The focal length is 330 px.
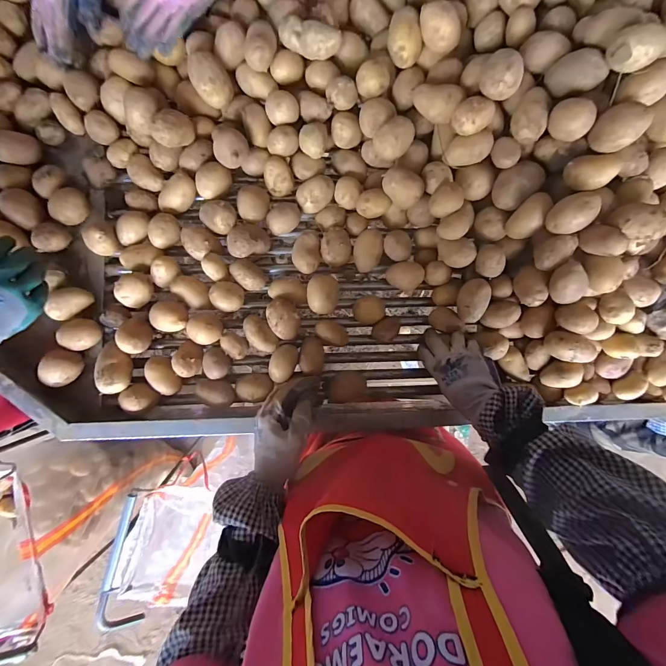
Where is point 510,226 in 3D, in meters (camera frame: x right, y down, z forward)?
(0.267, -0.160, 0.502)

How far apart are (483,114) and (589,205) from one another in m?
0.181

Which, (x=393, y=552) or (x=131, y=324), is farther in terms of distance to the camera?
(x=131, y=324)

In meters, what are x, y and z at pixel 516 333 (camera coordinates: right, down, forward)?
(0.303, 0.001, 0.555)

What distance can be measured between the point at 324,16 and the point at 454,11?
0.185m

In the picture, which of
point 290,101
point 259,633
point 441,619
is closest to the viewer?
point 441,619

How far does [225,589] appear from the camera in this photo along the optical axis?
1.181 feet

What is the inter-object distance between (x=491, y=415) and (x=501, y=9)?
573 millimetres

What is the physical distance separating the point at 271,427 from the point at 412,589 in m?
0.238

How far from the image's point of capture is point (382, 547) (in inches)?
11.33

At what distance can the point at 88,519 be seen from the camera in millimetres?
778

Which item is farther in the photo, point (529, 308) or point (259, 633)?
point (529, 308)

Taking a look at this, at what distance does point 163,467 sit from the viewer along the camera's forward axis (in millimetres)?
1152

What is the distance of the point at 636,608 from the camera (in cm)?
25.8

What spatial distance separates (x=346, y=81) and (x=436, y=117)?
14.0 centimetres

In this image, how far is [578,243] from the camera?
0.460 m

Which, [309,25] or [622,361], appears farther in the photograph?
[622,361]

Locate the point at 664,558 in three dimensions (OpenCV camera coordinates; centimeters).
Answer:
(26.8, 18.3, 27.1)

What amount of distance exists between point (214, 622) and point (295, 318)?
0.374 m

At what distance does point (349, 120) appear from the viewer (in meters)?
0.518

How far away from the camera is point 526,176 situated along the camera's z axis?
1.546ft

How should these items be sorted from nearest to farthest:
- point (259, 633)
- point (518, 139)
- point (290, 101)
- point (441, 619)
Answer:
point (441, 619) → point (259, 633) → point (518, 139) → point (290, 101)

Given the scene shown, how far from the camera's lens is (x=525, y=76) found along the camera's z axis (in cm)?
46.0
